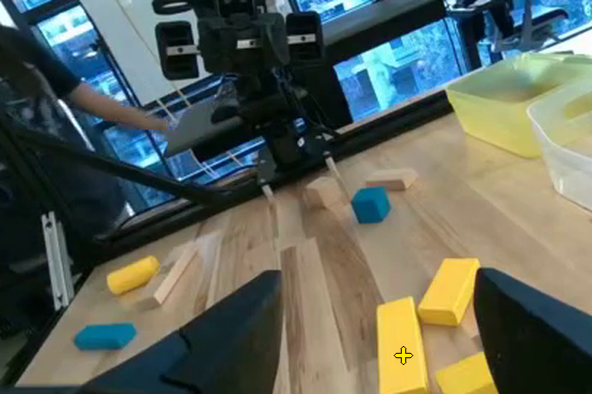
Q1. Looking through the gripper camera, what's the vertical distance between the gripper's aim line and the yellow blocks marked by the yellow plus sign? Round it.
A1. Down: 15 cm.

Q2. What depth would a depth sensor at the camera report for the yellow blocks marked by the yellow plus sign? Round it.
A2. 31 cm.

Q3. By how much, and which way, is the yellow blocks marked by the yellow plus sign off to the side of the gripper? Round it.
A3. Right: 3 cm.

